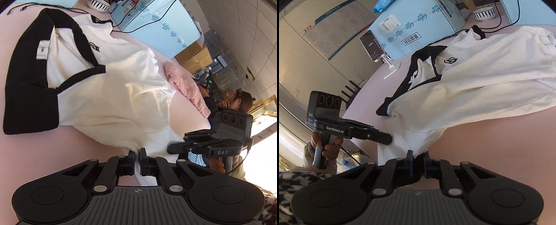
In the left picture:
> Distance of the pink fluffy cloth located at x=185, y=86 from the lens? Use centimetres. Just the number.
55.4
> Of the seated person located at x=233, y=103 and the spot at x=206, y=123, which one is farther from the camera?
seated person located at x=233, y=103
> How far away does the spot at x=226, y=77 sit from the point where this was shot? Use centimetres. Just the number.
518.1
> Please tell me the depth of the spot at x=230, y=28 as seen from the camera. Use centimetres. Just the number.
274.9
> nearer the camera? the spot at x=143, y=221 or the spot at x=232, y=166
spot at x=143, y=221
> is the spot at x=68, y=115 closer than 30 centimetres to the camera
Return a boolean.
true
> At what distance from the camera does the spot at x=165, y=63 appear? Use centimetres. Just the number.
54.4
